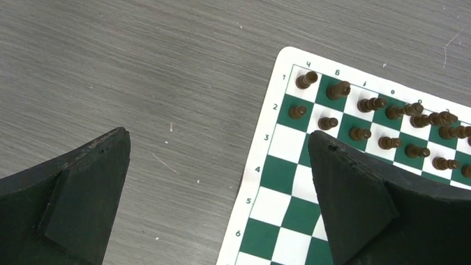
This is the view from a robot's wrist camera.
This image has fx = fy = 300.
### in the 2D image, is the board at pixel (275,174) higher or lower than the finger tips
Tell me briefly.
The board at pixel (275,174) is lower in the 2D image.

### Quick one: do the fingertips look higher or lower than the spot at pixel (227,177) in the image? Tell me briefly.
In the image, the fingertips appear higher than the spot at pixel (227,177).

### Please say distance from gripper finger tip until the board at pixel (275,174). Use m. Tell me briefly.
I estimate 0.211 m.

